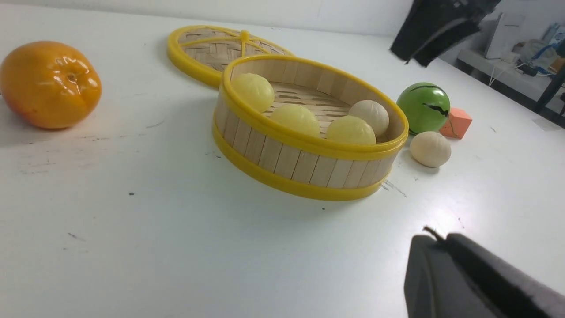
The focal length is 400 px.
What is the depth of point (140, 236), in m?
0.306
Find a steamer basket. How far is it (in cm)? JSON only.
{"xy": [316, 168], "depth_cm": 38.7}
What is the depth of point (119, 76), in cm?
49.7
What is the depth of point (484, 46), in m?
1.354
